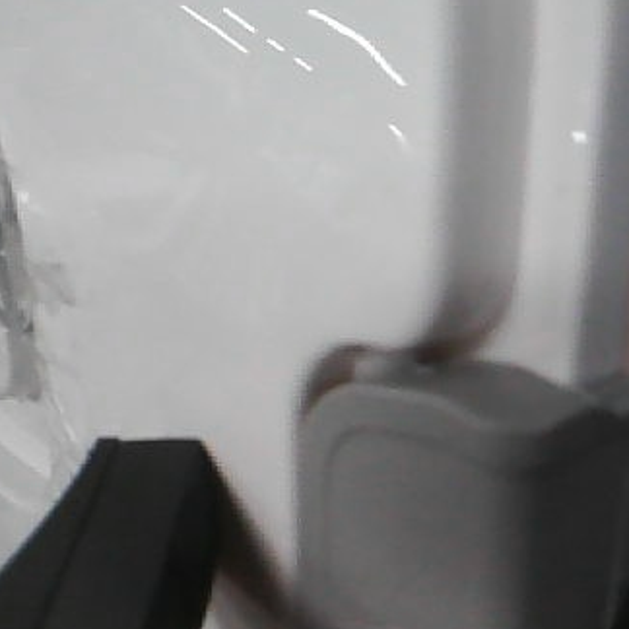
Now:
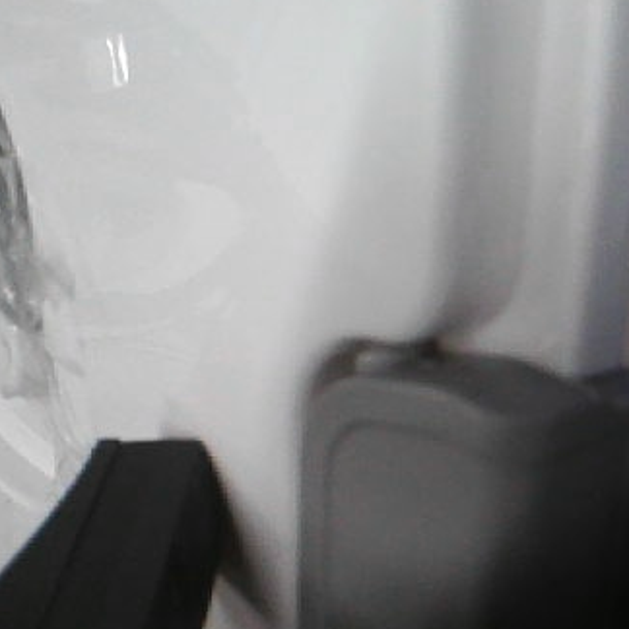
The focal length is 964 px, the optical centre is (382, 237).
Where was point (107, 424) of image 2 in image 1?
[105, 423]
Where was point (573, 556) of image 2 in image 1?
[573, 554]
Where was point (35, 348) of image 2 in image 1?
[28, 350]
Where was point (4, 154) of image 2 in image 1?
out of view
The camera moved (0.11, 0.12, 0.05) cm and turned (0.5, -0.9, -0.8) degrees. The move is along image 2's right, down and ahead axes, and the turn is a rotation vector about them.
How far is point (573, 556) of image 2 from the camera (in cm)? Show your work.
In image 1: (573, 554)
Lens distortion: small
Without the rotation = (573, 554) rotated by (-0.5, 0.9, 0.8) degrees = (585, 567)
Disparity in x = 585 - 573 = 12 px
Pixels from centre = 585 - 382 = 203 px
Depth = (focal length × move right - pixels from centre × move ahead) / disparity = (964 × 0.11 - 203 × 0.05) / 12 = (106.04 - 10.15) / 12 = 95.89 / 12 = 8.0 cm
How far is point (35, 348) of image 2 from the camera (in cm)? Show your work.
In image 1: (28, 350)
Lens distortion: small
Without the rotation = (28, 350) rotated by (-0.5, 0.9, 0.8) degrees = (43, 353)
Disparity in x = 43 - 35 = 8 px, too small to triangulate
Depth by eye ≈ 15.6 cm
